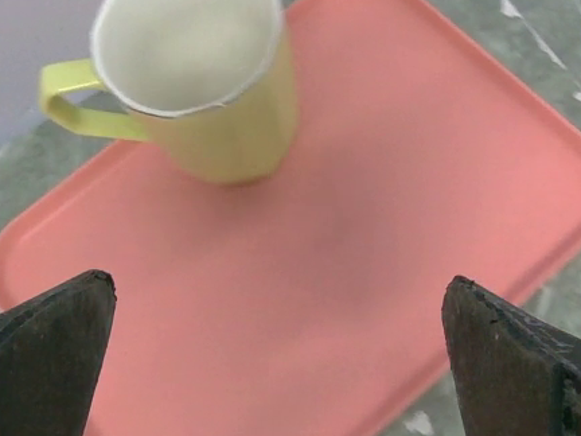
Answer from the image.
Straight-line range from the fingertips to the tray near <277, 351>: 16.7 cm.
With the gripper as reference, the pale yellow-green ceramic mug near <191, 55> sits to the left.
